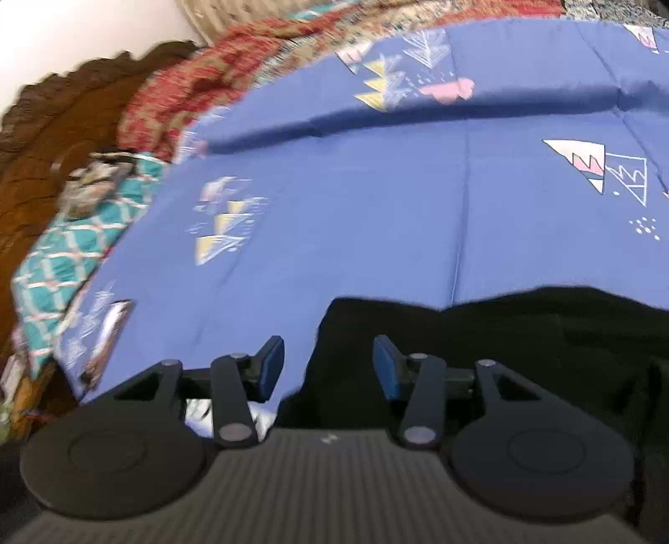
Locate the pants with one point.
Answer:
[501,356]

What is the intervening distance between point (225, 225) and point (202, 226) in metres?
0.060

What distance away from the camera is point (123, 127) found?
2.775 ft

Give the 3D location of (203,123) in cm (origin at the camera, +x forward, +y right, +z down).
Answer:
(72.5, -34.5, -39.1)

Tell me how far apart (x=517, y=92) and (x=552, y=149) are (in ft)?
0.415

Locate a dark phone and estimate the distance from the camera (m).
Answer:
(106, 335), 0.386 m

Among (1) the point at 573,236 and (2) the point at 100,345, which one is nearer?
(1) the point at 573,236

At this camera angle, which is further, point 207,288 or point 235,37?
point 235,37

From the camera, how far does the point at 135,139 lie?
0.799 metres

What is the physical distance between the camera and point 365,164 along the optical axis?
40.0cm

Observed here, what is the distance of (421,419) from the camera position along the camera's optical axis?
6.1 cm

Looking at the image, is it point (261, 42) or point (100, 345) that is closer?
point (100, 345)

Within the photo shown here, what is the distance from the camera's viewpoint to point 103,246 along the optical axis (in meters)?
0.594

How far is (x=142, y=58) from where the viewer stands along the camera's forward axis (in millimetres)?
914

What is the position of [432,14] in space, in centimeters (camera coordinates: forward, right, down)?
(46.7, 21.6, -53.8)

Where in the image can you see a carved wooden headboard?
[46, 138]

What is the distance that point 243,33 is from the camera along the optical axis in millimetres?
873

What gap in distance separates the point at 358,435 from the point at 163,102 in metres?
1.050

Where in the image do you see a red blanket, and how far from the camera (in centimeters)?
(200, 88), 78.0 centimeters

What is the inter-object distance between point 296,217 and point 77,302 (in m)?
0.537

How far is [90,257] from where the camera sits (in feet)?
1.864

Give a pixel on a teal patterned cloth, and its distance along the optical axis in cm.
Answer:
(71, 260), 53.7 cm
